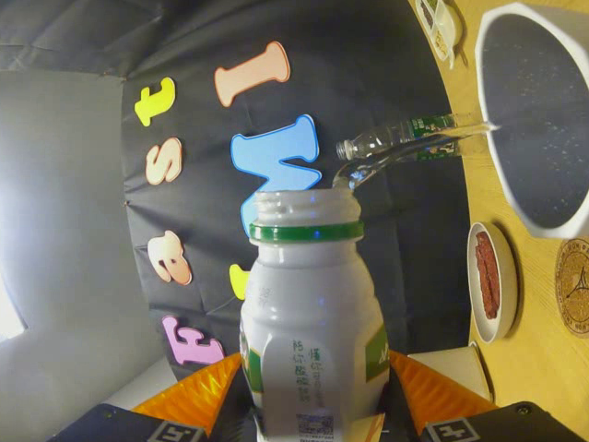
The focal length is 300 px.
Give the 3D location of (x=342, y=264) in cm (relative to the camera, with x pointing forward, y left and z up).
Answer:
(9.6, -1.5, -1.6)

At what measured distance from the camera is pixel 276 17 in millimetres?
769

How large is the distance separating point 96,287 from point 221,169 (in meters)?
1.186

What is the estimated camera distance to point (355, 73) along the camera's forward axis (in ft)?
2.284

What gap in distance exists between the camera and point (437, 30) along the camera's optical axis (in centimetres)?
40.9

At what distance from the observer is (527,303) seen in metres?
0.261

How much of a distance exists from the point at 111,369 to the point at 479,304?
6.583 ft

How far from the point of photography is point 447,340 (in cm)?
64.9

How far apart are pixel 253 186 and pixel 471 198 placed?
1.908 ft

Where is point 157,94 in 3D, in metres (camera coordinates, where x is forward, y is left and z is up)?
(1.018, 0.555, 0.576)

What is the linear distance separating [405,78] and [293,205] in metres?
0.732

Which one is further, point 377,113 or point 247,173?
point 247,173

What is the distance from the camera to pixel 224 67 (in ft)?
2.853

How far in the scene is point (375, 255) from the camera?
719 millimetres

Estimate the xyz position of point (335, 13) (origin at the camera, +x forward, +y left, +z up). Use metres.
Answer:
(0.688, -0.103, 0.711)

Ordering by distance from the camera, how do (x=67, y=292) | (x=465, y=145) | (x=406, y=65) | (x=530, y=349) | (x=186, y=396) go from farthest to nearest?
(x=67, y=292) > (x=406, y=65) > (x=465, y=145) > (x=530, y=349) > (x=186, y=396)

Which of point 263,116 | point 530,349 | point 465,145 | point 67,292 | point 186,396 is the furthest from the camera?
point 67,292

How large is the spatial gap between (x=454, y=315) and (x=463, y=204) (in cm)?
31.4

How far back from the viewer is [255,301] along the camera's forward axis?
0.322 ft

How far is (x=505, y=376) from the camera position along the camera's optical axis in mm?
279

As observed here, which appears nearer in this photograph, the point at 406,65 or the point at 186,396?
the point at 186,396

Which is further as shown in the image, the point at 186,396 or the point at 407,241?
the point at 407,241

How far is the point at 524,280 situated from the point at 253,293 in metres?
0.336
